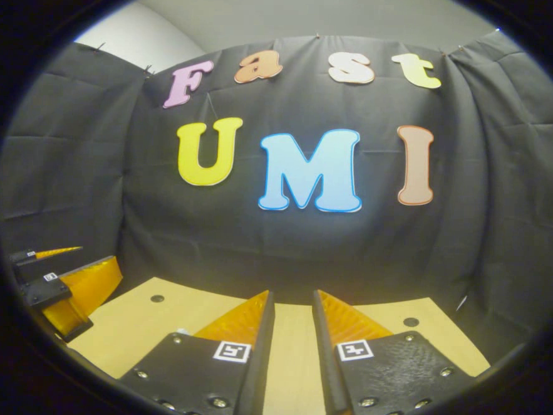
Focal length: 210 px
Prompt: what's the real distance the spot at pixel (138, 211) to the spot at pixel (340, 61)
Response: About 126.7 centimetres.

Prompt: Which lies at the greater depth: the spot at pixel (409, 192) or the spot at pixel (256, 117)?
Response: The spot at pixel (256, 117) is deeper.

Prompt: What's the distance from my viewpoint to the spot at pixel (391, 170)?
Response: 63.0 centimetres from the camera.

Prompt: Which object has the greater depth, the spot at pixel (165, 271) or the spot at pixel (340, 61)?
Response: The more distant is the spot at pixel (165, 271).

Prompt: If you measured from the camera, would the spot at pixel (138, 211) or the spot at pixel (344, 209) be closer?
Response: Closer: the spot at pixel (344, 209)

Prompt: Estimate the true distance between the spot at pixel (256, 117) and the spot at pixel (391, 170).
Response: Best guess: 56.1 centimetres.

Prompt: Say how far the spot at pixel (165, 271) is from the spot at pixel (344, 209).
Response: ~94.3 centimetres

